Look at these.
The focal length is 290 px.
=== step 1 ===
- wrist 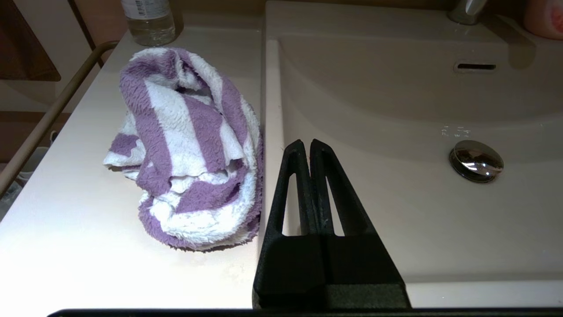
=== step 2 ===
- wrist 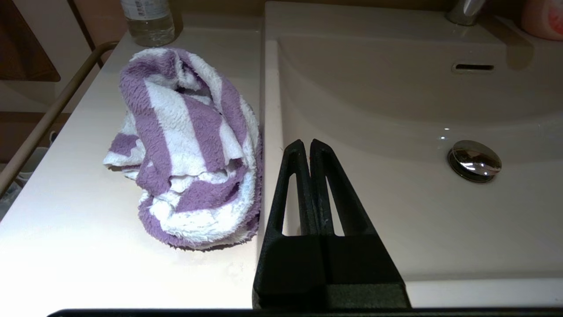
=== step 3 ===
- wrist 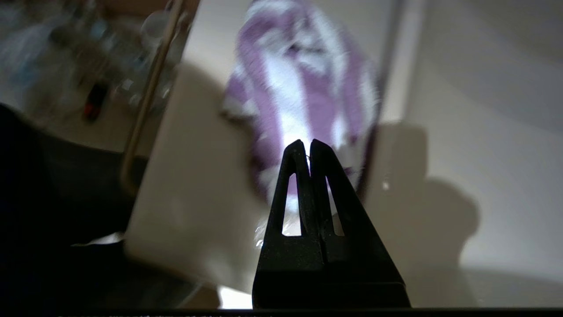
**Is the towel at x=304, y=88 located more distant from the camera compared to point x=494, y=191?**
No.

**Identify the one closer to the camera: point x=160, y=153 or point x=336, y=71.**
point x=336, y=71

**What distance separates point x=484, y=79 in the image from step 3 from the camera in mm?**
291

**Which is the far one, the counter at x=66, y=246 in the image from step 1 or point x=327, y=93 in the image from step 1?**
point x=327, y=93 in the image from step 1

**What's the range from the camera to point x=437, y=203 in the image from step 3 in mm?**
279

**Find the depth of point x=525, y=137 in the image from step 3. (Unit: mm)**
288

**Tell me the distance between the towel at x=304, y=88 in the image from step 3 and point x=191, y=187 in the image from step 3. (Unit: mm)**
154

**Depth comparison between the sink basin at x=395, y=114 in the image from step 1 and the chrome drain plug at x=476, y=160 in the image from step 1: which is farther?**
sink basin

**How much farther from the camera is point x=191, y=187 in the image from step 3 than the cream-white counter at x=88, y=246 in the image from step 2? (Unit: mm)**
65

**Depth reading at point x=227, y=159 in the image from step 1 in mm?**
216

